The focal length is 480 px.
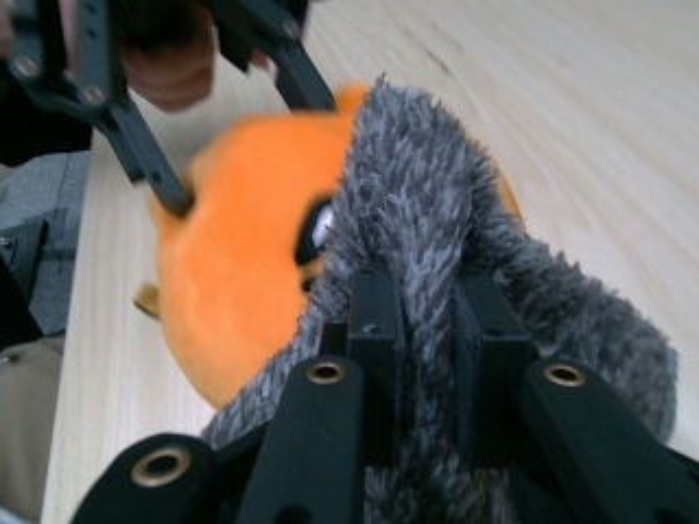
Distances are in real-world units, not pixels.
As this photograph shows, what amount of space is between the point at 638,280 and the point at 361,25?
1.099 ft

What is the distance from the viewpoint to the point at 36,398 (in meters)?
0.297

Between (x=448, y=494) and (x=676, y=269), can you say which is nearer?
(x=448, y=494)

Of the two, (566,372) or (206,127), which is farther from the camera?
(206,127)

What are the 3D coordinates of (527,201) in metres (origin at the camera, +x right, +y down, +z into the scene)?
(0.096, -0.032, 0.250)

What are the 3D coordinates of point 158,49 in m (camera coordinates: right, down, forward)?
(-0.087, -0.097, 0.219)

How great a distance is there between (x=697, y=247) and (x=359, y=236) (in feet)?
0.638

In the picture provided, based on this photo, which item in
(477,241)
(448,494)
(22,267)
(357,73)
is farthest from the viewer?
(22,267)

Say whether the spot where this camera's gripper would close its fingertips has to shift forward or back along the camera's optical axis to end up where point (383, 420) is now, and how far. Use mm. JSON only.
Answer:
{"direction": "back", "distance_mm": 38}

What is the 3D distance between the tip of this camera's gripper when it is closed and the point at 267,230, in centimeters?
4.7

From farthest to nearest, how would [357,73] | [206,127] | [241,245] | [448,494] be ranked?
[357,73]
[206,127]
[241,245]
[448,494]

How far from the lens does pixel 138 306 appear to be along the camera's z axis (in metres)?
0.234

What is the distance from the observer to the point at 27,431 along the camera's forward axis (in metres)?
0.287

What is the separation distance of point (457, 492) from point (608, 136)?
0.268 m

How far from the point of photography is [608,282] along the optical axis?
20.9cm

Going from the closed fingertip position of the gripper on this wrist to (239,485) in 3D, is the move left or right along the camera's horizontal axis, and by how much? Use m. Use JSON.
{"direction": "left", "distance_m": 0.028}

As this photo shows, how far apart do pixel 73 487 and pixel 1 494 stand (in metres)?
0.134

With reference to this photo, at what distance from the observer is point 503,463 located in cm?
7.4

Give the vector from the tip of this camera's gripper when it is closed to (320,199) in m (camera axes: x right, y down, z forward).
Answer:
(-0.022, -0.024, 0.024)

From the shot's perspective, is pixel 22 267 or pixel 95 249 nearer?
pixel 95 249

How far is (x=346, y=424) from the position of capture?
5.8 cm

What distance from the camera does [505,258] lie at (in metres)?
0.097

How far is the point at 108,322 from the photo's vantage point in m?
0.233

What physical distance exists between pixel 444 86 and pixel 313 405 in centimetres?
32.1

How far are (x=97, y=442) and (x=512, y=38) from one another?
389 mm

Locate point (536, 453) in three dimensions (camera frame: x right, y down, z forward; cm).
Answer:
(2.4, 2.5, 6.1)

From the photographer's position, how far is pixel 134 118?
0.532 ft
